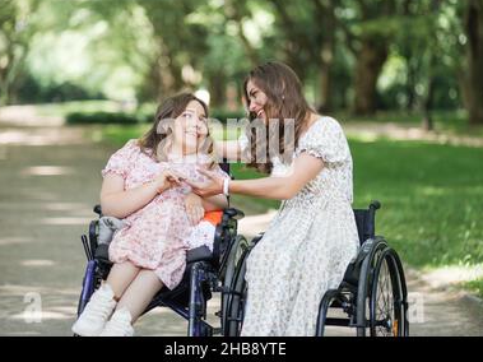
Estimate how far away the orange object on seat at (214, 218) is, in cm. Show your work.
Edge pixels: (203, 217), (222, 217)
True size ~ 9.0 cm
Apparent size = 222 - 203 = 19 px
Focal length ~ 1150 px
Distance = focal length * true size / apparent size = 1150 * 9.0 / 19 = 544.7 cm
